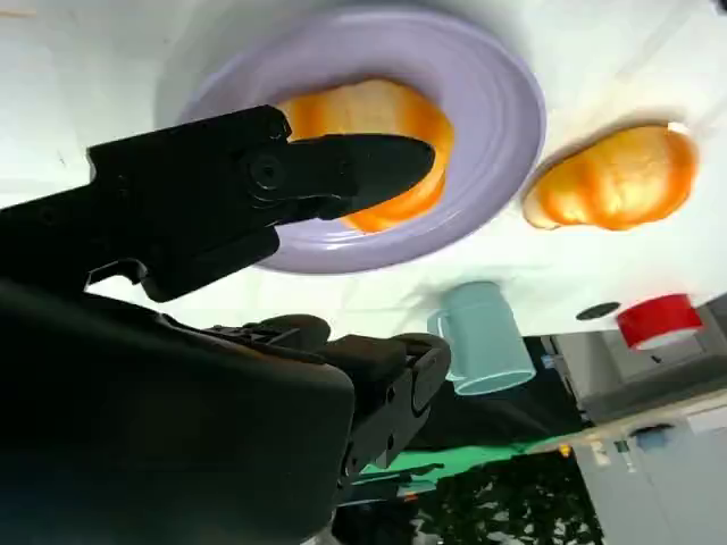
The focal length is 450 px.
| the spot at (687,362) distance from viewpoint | 170 centimetres |
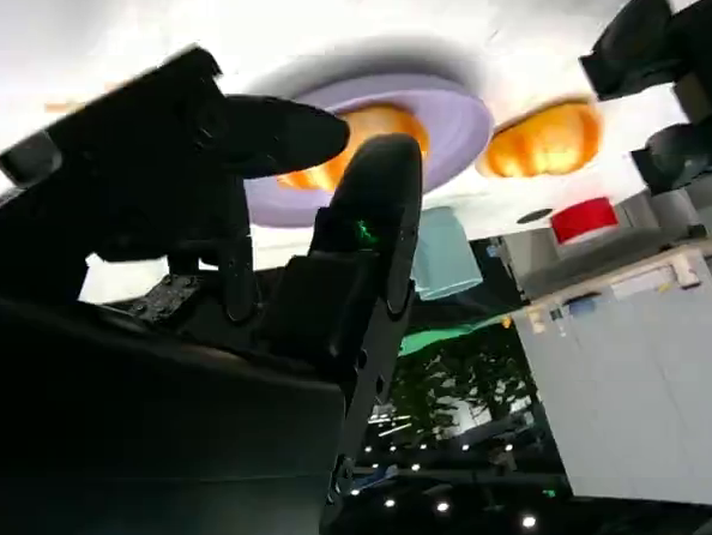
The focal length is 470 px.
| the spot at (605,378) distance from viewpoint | 222 centimetres |
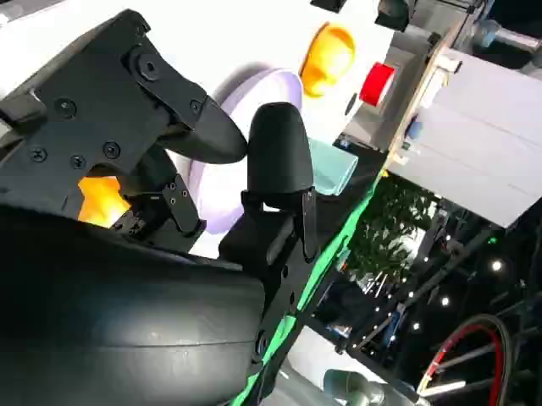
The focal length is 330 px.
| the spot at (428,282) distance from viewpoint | 472 centimetres |
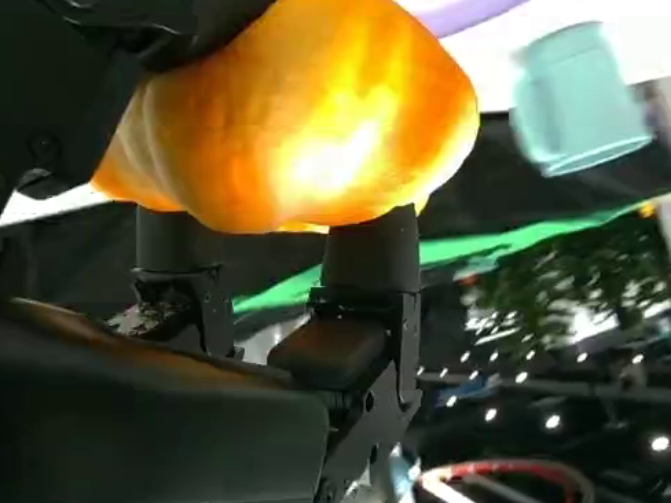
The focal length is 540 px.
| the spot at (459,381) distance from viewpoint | 521 centimetres |
